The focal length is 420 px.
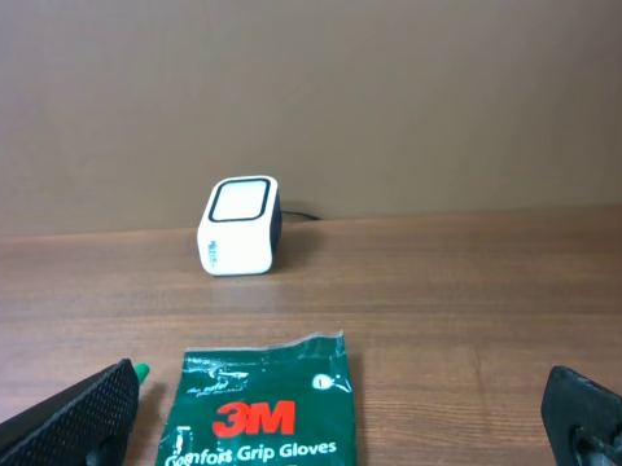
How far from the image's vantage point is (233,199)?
1.796ft

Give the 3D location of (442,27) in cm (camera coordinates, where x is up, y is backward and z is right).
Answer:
(25.5, -50.7, 16.3)

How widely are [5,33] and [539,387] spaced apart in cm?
75.8

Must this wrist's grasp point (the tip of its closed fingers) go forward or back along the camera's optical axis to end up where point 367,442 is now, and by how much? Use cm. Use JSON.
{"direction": "forward", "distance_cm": 19.4}

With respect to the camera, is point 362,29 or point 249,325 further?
point 362,29

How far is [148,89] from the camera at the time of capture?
1.969 ft

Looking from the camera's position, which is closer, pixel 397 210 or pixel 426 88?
pixel 426 88

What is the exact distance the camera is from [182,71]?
582mm

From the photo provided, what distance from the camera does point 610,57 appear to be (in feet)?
1.613

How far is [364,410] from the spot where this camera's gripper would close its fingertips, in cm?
24.3

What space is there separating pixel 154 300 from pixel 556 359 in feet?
1.368

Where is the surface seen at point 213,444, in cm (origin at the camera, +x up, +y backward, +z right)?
(-14.2, -28.6, -6.5)

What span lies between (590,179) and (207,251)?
20.76 inches

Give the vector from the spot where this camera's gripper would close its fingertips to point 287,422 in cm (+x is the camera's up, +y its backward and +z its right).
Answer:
(-9.8, -20.0, -2.3)

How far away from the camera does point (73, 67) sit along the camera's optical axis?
0.602m

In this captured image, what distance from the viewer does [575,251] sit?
0.472 metres

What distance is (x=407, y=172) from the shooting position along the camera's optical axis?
59.8 centimetres

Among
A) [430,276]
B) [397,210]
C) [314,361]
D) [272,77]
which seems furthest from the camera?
[397,210]

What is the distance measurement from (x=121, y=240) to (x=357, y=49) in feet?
1.491

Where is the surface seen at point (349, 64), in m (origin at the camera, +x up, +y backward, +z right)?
(0.221, -0.544, 0.051)

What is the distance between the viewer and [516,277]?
17.42 inches

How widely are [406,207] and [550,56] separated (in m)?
0.270

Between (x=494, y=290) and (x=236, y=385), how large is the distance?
27.2cm

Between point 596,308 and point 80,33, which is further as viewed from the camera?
point 80,33

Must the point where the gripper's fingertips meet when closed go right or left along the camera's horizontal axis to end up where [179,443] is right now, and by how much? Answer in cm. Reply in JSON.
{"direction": "left", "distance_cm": 9.5}

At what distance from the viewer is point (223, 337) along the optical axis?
1.375ft

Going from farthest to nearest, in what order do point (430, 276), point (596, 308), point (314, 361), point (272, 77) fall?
point (272, 77) → point (430, 276) → point (596, 308) → point (314, 361)
